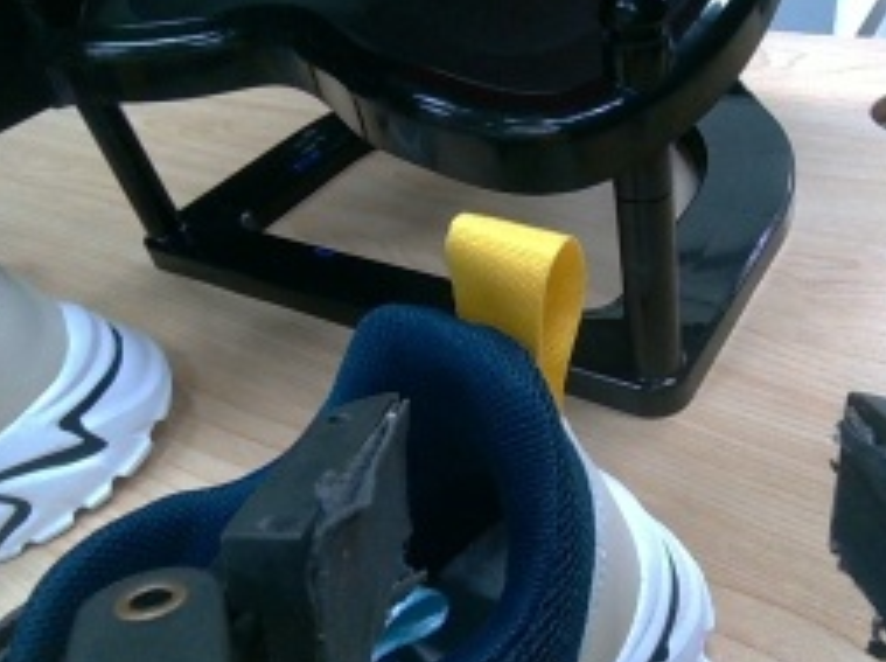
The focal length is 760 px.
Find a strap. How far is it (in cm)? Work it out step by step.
Location: (516, 267)
Edges: (456, 293), (579, 321)
Span in the image = sqrt((579 - 456)^2 + (321 - 293)^2) = 126 px
Physical span: about 2.2 cm
Depth = focal length * physical span / span in the image = 760 * 2.2 / 126 = 13.3 cm
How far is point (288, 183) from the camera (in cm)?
37.4
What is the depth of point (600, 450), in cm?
24.0
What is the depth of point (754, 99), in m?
0.361
